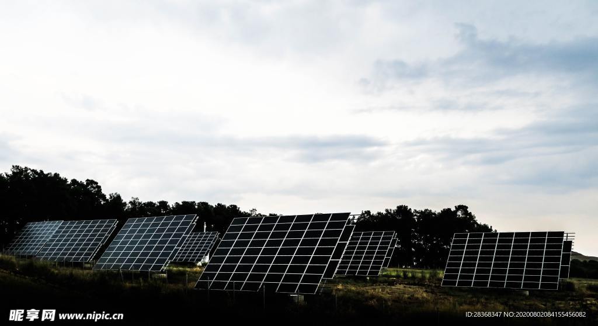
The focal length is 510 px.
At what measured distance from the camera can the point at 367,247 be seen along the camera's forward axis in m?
56.5

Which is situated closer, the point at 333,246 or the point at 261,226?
the point at 333,246

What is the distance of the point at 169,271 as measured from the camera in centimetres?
4988

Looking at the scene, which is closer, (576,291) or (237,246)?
(237,246)

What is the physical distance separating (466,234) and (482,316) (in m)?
23.4

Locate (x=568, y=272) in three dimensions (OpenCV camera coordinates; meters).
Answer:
(19.89, 8.08, 37.38)

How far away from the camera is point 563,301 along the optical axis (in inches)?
1307

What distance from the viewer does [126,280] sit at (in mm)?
38188

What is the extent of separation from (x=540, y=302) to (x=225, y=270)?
19.7 meters

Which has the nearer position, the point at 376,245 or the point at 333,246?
the point at 333,246

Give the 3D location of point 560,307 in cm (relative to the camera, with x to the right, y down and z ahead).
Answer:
(1525, 840, 2955)

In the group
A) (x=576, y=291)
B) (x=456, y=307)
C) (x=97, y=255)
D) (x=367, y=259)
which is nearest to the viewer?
(x=456, y=307)

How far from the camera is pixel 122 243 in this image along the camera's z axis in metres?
50.1

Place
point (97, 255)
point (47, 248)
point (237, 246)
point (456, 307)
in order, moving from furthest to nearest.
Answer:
point (97, 255) > point (47, 248) > point (237, 246) > point (456, 307)

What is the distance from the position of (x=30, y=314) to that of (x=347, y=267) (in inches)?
1441

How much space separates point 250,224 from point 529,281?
20374mm

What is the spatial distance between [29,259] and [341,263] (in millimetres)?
32438

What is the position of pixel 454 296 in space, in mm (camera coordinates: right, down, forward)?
(10679, 9156, 34750)

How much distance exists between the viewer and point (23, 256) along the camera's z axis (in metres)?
66.1

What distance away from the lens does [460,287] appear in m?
39.6

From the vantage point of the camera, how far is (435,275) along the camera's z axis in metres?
58.8

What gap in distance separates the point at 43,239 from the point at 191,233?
66.6 ft

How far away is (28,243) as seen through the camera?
234 feet
